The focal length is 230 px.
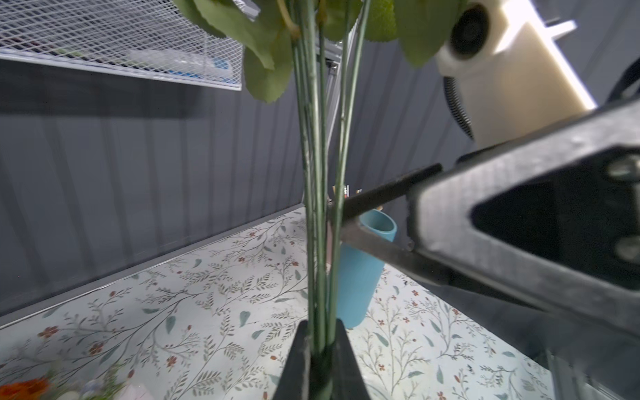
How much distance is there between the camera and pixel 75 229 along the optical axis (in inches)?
14.71

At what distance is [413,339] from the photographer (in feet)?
1.51

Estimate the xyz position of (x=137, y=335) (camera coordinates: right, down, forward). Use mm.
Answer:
(-283, 197, 354)

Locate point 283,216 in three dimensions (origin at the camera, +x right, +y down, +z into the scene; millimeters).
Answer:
(-114, 48, 718)

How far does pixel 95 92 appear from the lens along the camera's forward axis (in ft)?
1.07

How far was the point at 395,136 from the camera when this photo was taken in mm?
624

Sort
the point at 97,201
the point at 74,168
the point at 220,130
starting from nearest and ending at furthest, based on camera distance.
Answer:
the point at 74,168, the point at 97,201, the point at 220,130

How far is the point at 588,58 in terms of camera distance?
394 mm

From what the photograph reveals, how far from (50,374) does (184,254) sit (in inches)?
9.40

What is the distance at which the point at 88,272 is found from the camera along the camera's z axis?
41.4 centimetres

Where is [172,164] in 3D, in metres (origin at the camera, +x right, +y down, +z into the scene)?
(-0.288, -0.064, 0.448)

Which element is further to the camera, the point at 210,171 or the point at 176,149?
the point at 210,171

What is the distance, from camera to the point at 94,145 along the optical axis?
1.143 feet

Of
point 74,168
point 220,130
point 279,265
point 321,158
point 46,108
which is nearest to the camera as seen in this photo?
point 321,158

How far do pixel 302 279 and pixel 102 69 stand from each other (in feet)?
1.49

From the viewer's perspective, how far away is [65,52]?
0.23 m

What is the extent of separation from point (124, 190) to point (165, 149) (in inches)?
3.72

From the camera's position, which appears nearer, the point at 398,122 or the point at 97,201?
the point at 97,201

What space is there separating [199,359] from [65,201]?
1.008 feet

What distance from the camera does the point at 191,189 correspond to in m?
0.50

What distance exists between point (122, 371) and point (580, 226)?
1.563ft

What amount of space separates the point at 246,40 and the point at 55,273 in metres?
0.53
